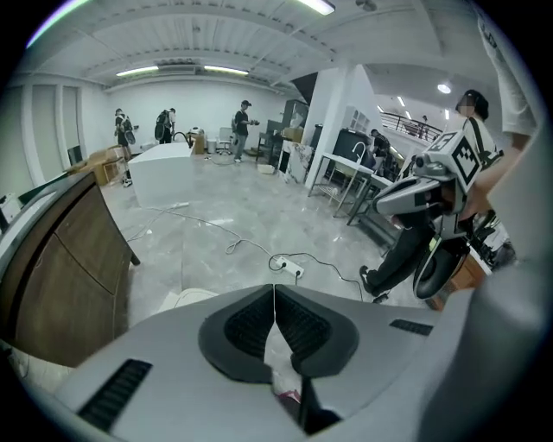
Need the closer of the point at 168,229 and the point at 270,207 to the camera. the point at 168,229
What's the camera's distance to the point at 172,172? approximately 118 cm
What's the z-distance of the point at 257,170 from the camera? approximately 301 cm
Can you tell how far the point at 355,250 is from the camera? approximately 136 cm
Need to know how much deeper the point at 253,102 is than the point at 277,207. approximately 187 cm
